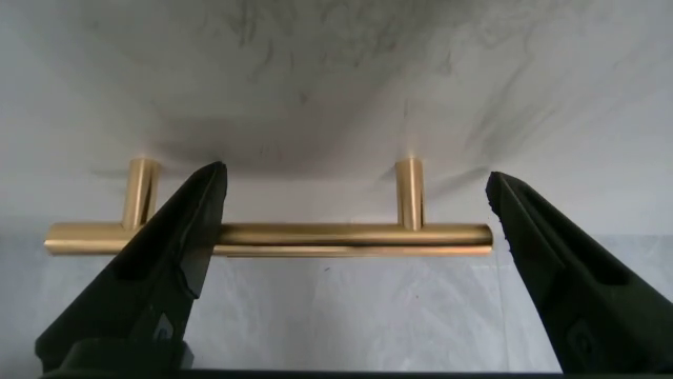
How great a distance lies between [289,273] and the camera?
49.1 cm

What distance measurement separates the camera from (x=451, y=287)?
19.46 inches

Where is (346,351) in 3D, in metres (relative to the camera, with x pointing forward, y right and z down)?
(0.476, 0.016, 0.226)

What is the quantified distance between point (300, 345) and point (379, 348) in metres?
0.110

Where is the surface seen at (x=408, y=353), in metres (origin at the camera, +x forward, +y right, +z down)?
(0.477, 0.103, 0.229)

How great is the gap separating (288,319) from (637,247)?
1.757 ft

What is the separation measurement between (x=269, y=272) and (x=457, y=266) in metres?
0.272

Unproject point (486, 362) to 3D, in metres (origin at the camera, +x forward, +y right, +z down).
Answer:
(0.475, 0.211, 0.243)

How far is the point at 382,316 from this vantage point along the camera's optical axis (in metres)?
0.485

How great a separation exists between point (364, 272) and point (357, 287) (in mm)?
25

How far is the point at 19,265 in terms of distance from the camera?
1.599ft

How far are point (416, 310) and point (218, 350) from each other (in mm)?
283

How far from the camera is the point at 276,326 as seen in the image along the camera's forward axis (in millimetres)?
480

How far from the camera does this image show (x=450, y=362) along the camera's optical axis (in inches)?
18.69

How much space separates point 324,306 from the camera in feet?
1.594

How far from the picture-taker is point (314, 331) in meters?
0.480

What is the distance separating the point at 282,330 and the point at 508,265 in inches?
13.39

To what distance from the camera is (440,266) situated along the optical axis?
0.499 metres
